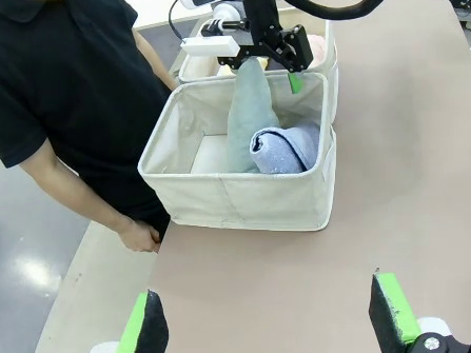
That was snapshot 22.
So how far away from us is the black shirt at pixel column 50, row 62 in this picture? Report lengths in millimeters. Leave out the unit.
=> 596
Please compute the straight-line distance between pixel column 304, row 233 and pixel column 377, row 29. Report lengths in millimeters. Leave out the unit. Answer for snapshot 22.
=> 590
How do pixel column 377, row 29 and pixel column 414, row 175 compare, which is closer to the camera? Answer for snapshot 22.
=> pixel column 414, row 175
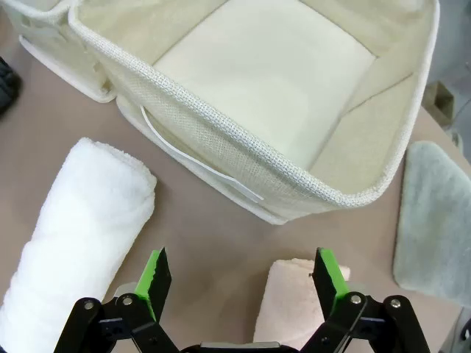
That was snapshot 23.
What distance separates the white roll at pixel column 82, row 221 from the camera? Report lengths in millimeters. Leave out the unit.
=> 166
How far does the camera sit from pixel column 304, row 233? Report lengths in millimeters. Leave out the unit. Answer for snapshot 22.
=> 593
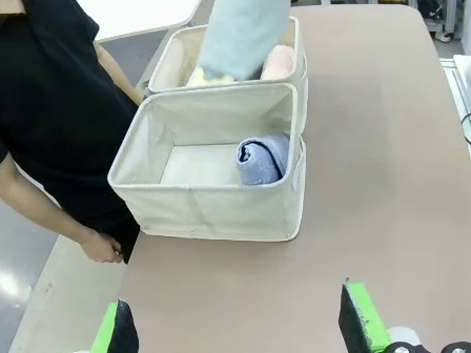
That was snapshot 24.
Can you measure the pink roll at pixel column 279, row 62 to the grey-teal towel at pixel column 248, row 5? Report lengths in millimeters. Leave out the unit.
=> 311
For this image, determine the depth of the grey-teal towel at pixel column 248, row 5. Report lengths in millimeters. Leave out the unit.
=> 459
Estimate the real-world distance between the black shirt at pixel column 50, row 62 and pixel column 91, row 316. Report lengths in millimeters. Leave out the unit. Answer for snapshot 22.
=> 1357
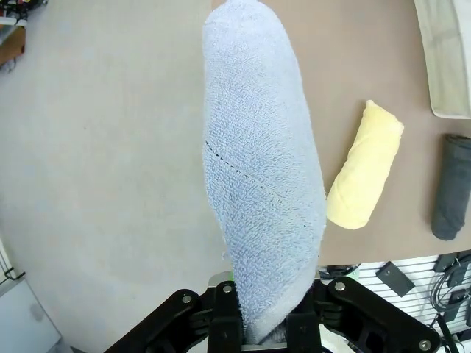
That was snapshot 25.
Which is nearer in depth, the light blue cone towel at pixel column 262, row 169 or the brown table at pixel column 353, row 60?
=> light blue cone towel
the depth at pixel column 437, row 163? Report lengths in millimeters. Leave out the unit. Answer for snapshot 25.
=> 431
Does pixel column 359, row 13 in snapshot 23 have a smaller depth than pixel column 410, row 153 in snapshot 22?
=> yes
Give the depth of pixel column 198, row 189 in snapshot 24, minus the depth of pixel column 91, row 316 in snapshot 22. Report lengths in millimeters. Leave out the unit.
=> -1081
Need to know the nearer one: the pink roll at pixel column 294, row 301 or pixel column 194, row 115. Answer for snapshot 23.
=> pixel column 194, row 115
